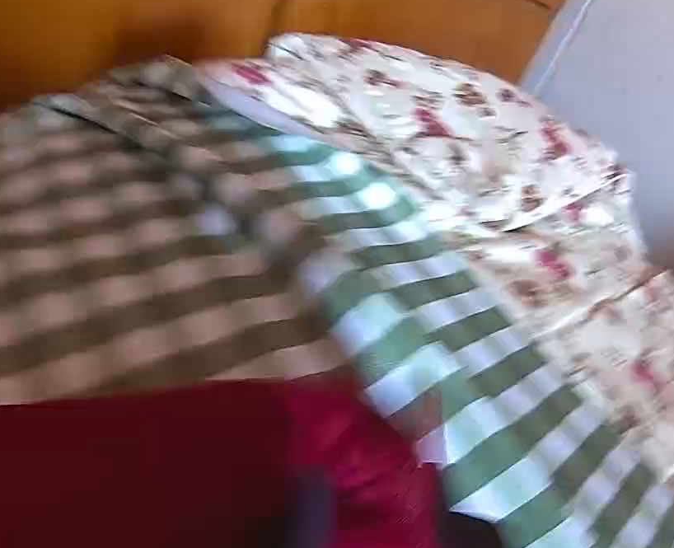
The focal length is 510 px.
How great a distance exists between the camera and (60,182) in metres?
0.239

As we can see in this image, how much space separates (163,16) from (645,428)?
0.455 meters

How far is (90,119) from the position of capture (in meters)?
0.279

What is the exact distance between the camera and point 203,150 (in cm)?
27.2

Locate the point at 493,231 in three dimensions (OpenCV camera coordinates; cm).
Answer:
(10.9, -3.2, 35.1)

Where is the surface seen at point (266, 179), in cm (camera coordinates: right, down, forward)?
(-3.7, -5.1, 26.8)

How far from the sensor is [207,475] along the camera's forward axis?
0.160 meters

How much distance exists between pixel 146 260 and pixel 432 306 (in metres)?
0.137

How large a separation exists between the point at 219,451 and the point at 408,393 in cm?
8.5

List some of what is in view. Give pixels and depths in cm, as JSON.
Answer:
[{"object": "sleeve", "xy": [48, 506], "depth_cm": 13.6}, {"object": "floral pillow", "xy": [542, 201], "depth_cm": 39.4}]

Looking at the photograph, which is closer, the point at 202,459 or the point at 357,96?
the point at 202,459

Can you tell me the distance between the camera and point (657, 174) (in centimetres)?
52.0

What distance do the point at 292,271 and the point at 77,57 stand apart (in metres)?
0.273

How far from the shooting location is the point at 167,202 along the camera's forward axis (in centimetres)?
25.5

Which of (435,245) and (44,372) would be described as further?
(435,245)

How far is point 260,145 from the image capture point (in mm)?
291

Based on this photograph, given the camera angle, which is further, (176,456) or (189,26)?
(189,26)

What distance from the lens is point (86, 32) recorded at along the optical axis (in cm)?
33.3
